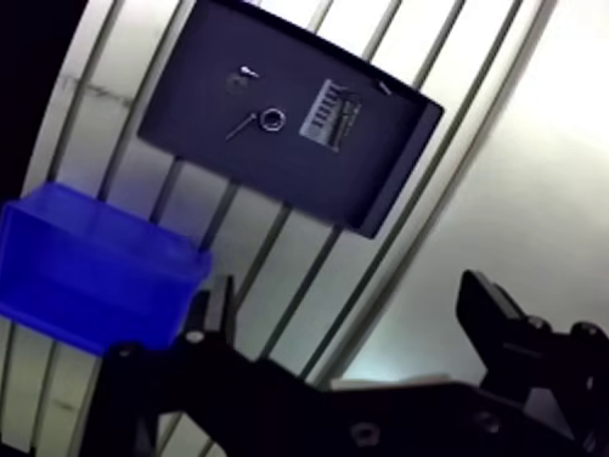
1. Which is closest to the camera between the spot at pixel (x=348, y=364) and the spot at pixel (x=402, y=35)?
the spot at pixel (x=402, y=35)
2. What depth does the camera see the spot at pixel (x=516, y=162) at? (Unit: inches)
15.8in
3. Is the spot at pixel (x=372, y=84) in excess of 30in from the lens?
nope
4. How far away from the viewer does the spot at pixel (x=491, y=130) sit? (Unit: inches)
15.3in
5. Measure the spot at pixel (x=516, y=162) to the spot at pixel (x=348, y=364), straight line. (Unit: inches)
10.1in
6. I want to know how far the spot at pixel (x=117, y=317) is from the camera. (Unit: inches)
15.6in
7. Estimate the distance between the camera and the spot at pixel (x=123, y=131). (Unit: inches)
14.1in
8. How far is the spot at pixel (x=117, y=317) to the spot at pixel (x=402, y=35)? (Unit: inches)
13.8in
